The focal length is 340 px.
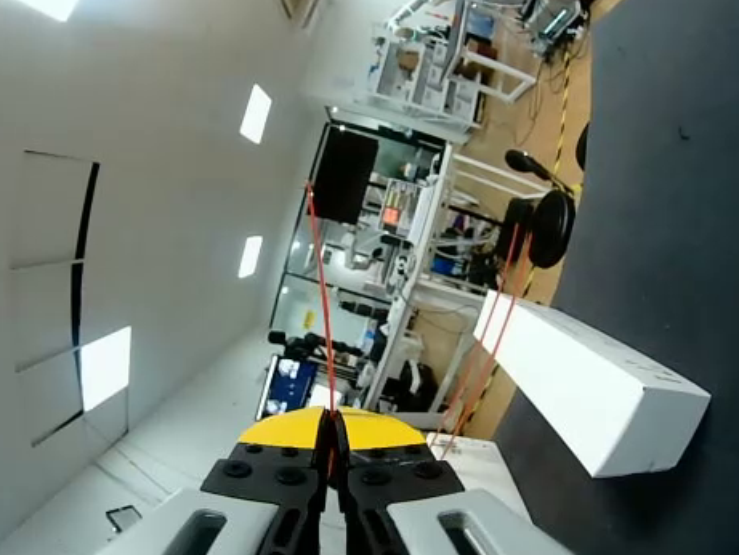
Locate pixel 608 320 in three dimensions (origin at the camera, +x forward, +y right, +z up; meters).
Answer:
(0.297, 0.260, -0.048)

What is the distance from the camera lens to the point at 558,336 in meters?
0.233

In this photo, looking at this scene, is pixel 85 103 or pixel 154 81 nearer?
pixel 85 103

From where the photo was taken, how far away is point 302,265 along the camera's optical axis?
5952 millimetres

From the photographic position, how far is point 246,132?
3200 millimetres

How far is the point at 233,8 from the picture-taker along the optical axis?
1966 millimetres

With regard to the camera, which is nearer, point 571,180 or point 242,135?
point 571,180

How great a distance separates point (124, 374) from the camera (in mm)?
2155

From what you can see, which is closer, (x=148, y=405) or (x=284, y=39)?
(x=148, y=405)

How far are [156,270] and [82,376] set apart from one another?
3.642ft

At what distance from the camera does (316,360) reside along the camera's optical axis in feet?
10.552

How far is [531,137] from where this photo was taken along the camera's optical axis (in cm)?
229.3

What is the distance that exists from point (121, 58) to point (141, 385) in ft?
9.044

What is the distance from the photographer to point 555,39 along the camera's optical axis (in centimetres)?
170.9

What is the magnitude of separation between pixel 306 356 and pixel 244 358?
2066mm

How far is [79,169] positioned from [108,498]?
7.694 ft

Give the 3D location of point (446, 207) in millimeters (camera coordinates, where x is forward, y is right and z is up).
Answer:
(2182, 517, 457)

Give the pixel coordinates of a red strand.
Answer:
[327, 336]
